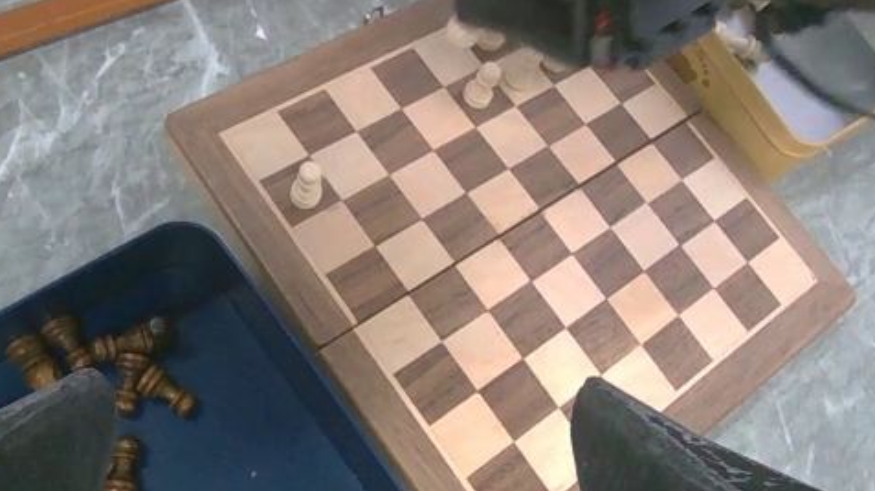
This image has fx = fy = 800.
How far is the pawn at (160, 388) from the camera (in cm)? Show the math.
True size ≈ 3.0 cm
Opposite edges: (142, 374), (192, 414)
Apparent size = sqrt((192 - 142)^2 + (414 - 374)^2) = 64 px
Distance = focal length * true size / apparent size = 800 * 3.0 / 64 = 37.5 cm
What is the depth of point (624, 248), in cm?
43.4
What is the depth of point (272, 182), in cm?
40.1
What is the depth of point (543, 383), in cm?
39.6
